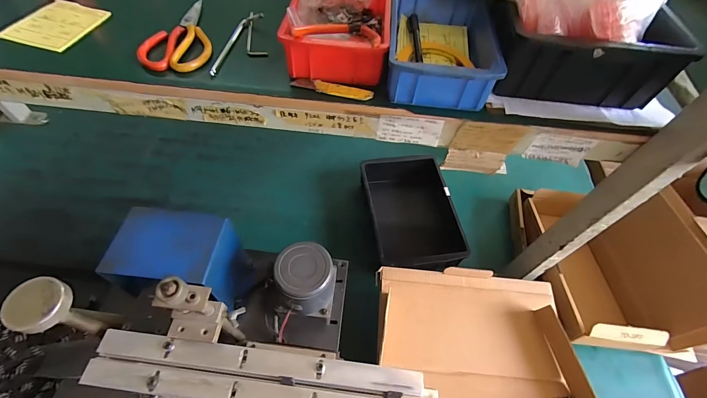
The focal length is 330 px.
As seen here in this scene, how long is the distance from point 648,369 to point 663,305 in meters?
0.154

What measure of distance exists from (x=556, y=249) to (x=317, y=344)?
1.411 ft

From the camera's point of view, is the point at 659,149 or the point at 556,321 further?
the point at 556,321

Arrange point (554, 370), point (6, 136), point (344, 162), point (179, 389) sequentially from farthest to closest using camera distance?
point (6, 136) → point (344, 162) → point (554, 370) → point (179, 389)

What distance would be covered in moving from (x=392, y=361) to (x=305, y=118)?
421mm

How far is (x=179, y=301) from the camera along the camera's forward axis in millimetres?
303

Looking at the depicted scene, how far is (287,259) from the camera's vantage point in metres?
0.434

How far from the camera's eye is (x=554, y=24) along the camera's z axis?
361mm

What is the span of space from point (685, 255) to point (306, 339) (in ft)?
2.281

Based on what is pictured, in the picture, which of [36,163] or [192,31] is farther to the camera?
[36,163]

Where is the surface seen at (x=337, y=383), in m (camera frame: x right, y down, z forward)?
(-0.017, 0.200, 0.358)

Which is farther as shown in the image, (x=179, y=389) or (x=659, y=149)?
(x=659, y=149)

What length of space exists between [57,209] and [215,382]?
0.787 meters

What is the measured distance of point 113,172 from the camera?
0.901 meters

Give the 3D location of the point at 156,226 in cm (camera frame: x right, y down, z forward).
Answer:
(-26.3, 3.7, 44.0)

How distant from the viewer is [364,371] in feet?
1.199

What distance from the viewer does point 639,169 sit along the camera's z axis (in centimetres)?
42.1

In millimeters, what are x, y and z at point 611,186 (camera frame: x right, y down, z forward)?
(363, -18, 463)

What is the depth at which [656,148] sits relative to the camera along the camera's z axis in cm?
40.1

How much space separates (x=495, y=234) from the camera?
34.33 inches

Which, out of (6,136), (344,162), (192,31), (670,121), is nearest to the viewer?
(670,121)

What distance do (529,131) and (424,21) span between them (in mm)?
232

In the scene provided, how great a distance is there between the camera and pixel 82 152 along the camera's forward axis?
3.215ft
